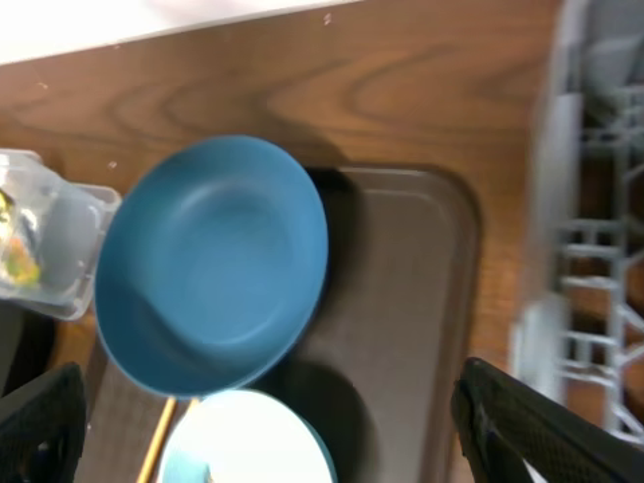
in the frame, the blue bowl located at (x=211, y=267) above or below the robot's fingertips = above
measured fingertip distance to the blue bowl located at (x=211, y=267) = 28 cm
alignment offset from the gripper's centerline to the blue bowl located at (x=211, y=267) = 5 cm left; 10 cm down
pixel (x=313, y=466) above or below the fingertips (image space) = below
